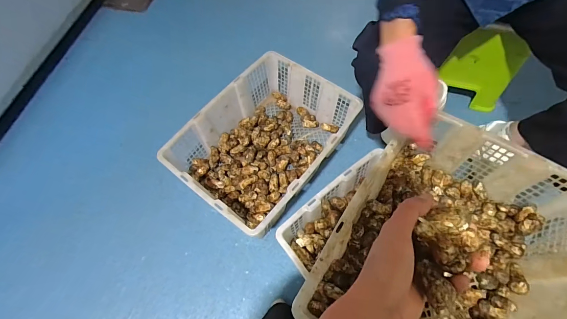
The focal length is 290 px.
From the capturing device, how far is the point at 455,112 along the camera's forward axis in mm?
1014

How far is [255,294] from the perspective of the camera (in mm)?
765

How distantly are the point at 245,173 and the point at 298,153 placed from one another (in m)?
0.180

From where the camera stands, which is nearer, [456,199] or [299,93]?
[456,199]

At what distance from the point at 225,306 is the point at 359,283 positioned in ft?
2.018

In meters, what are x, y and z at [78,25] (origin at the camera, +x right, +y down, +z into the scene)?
(-0.924, -0.603, 1.313)

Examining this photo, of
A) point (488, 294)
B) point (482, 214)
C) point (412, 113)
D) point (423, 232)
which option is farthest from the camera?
point (482, 214)

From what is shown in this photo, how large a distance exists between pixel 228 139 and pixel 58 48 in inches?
37.25

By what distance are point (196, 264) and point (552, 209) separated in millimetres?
856

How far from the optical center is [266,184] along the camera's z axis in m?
0.857

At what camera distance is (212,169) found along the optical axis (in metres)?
0.899

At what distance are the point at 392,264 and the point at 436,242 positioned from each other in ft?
0.171

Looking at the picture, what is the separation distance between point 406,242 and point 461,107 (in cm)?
94.3

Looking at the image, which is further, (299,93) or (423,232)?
(299,93)

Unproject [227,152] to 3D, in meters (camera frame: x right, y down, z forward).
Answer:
(-0.178, -0.022, 0.918)

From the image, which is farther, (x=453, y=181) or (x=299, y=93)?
(x=299, y=93)

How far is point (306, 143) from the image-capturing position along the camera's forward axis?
3.050 ft

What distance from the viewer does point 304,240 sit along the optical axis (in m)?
0.716

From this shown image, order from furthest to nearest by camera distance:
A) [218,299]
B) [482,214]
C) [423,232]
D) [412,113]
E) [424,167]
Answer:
1. [218,299]
2. [424,167]
3. [482,214]
4. [412,113]
5. [423,232]

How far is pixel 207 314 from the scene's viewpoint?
752mm

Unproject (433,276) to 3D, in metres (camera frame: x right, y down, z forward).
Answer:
(0.141, 0.110, 0.272)

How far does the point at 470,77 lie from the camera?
92.0 cm

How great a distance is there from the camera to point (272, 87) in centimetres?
105.2
